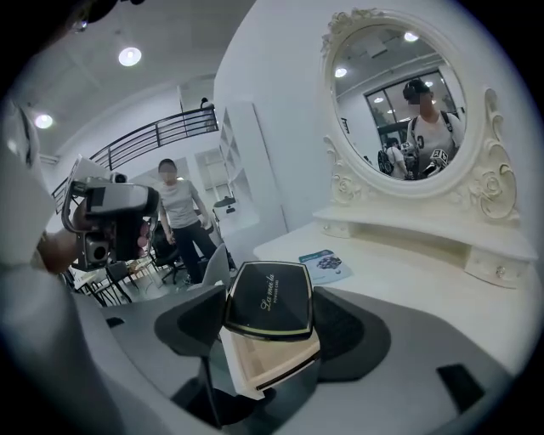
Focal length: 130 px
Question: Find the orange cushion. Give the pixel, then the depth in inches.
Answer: Not in frame.

Question: Straight-line distance, the point at (250, 255) to the point at (218, 168)?
Answer: Approximately 118.4 inches.

